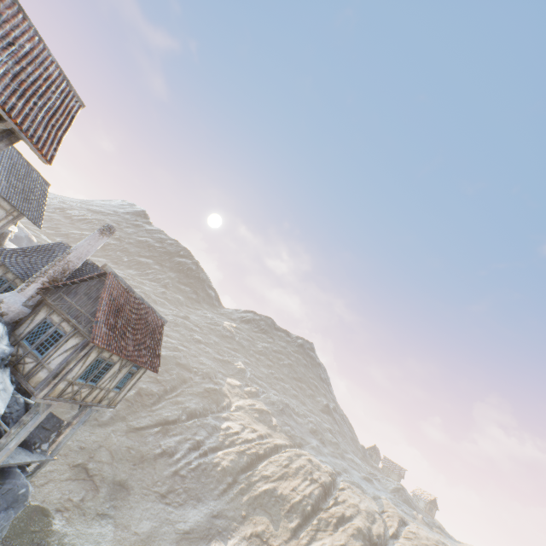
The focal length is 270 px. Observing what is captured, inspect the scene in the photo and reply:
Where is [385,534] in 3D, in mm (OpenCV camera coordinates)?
(15320, 35708, 37281)

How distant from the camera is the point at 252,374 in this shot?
73.8m

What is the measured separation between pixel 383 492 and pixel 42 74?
76.1 m

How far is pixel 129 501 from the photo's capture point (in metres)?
25.3

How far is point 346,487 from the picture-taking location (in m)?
43.2

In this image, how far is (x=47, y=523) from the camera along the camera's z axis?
19391mm

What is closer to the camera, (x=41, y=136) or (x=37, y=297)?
(x=41, y=136)

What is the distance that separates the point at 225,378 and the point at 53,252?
51.2m

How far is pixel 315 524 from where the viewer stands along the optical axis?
3203cm

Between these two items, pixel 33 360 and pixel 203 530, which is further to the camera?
pixel 203 530

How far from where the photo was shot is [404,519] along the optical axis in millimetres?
43375

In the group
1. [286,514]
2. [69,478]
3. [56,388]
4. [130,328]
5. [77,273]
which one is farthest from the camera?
[286,514]

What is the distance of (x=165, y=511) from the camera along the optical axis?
2627cm

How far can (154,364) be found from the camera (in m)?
18.5

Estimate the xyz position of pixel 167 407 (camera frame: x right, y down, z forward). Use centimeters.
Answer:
(-1540, 1964, 3991)

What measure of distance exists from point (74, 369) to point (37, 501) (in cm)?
1673

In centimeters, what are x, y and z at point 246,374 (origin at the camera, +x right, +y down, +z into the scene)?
(-702, 2641, 7131)

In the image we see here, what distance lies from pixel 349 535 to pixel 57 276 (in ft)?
133

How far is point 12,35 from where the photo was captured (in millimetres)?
8227

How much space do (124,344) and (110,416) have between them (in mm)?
24709

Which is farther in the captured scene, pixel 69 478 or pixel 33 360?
pixel 69 478

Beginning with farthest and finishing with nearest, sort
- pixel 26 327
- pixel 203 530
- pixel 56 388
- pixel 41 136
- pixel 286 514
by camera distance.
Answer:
1. pixel 286 514
2. pixel 203 530
3. pixel 26 327
4. pixel 56 388
5. pixel 41 136

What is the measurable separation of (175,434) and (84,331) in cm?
2899
